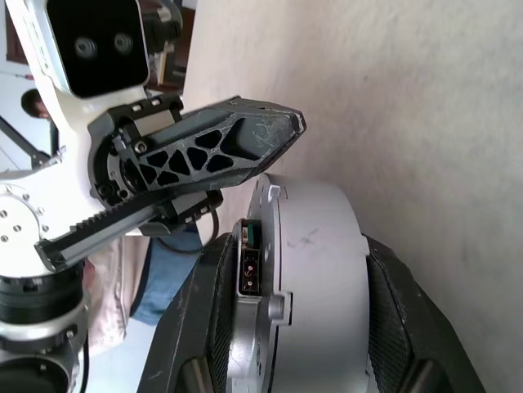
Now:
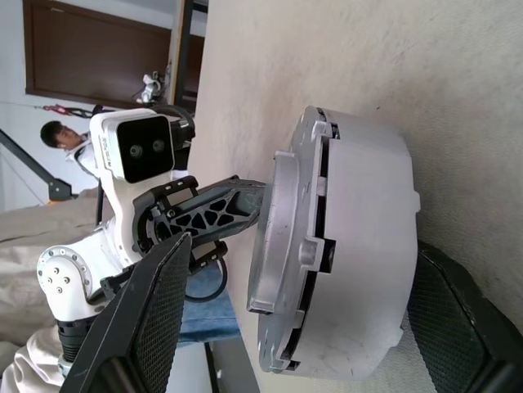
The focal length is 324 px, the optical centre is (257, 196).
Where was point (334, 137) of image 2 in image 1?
moved
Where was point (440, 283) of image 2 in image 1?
on the gripper
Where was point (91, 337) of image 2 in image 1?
on the gripper
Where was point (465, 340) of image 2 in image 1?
on the gripper
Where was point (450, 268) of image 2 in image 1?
on the gripper
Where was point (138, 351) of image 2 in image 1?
on the gripper
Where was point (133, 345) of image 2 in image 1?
on the gripper
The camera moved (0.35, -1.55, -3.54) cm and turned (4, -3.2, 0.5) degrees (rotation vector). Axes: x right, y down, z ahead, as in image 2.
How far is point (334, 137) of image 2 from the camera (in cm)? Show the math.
In image 1: it moved, so can't triangulate
Depth by eye ≈ 8.6 cm
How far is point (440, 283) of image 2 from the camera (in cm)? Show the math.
In image 1: it moves with the camera, so can't triangulate
Depth by eye ≈ 7.4 cm
